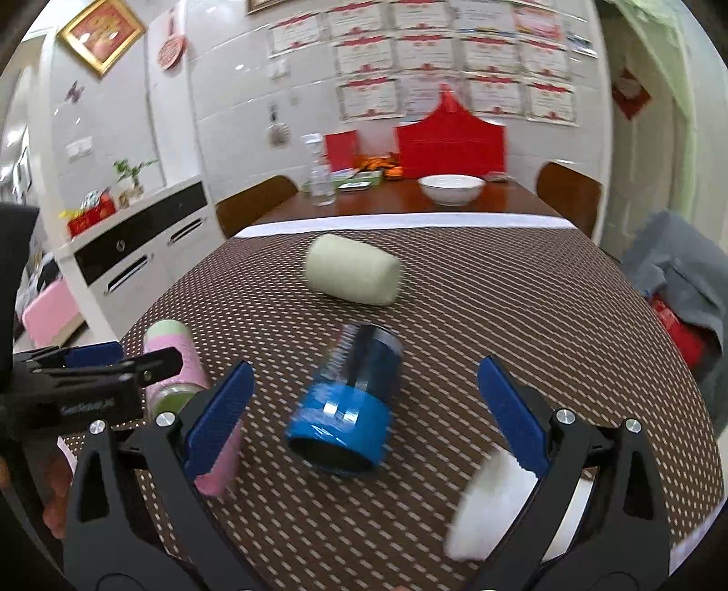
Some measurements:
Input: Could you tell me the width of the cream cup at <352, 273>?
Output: 7.4 cm
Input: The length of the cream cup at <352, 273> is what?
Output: 12.4 cm
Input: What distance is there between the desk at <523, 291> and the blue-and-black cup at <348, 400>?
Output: 28.6 cm
